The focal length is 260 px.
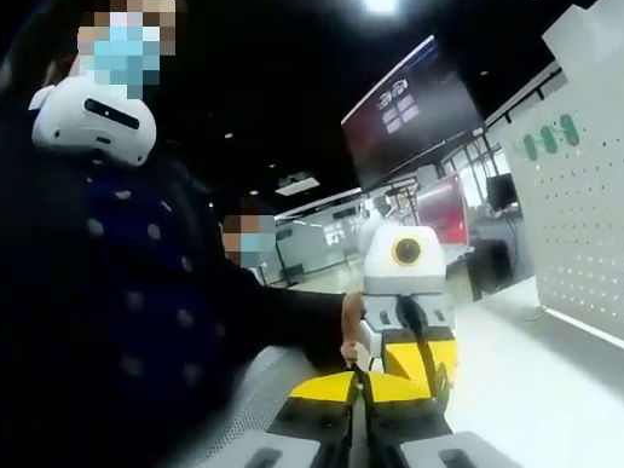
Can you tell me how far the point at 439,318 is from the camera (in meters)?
0.168

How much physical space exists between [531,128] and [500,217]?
2616 mm

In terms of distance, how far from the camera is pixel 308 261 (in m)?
5.210

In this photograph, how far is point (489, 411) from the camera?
0.200 m

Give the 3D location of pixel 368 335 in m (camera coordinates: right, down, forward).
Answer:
(0.039, 0.074, 0.173)

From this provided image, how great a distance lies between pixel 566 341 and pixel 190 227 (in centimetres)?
54.6

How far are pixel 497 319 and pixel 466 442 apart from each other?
0.520 meters

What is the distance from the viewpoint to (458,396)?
26.0 cm

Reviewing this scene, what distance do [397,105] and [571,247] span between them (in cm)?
68.6

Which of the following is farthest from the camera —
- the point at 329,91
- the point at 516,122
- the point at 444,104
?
the point at 329,91

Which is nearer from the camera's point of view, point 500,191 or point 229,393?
point 229,393

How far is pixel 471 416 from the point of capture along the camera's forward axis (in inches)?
8.25

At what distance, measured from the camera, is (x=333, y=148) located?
13.022 feet

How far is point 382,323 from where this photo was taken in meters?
0.176

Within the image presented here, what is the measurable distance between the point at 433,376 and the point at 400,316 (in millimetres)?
74

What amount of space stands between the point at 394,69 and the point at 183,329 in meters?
0.896

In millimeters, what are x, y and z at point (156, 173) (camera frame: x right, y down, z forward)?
(-167, -65, 230)

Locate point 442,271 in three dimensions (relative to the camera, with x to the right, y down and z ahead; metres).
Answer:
(0.116, 0.033, 0.207)

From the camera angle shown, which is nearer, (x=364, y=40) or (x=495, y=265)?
(x=364, y=40)

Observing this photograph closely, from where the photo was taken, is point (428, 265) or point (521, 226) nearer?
point (428, 265)

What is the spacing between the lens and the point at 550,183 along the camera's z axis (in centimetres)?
26.1

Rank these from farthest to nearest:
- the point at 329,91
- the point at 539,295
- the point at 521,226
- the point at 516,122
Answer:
1. the point at 329,91
2. the point at 521,226
3. the point at 539,295
4. the point at 516,122

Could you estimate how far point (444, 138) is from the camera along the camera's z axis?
62.0 centimetres
